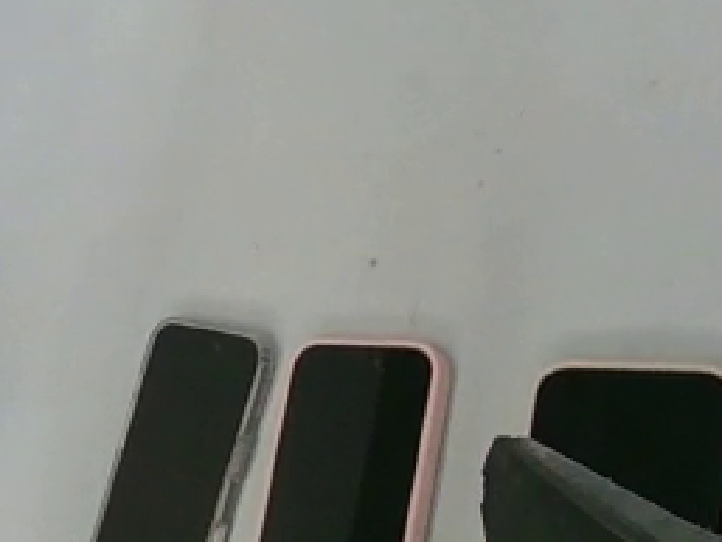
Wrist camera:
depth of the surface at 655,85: 44.4 cm
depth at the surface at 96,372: 56.1 cm
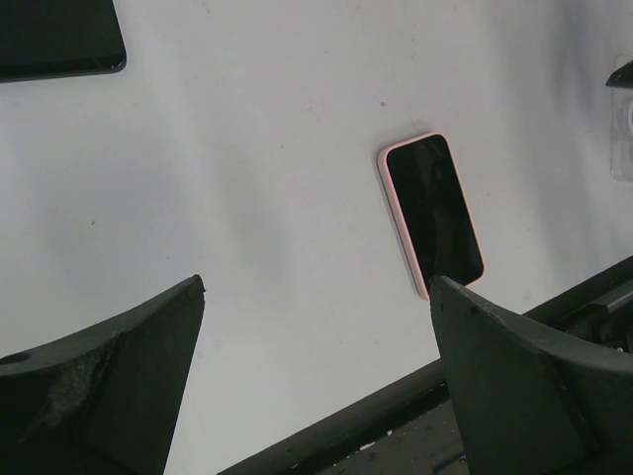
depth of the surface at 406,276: 36.2 cm
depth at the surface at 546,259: 42.4 cm
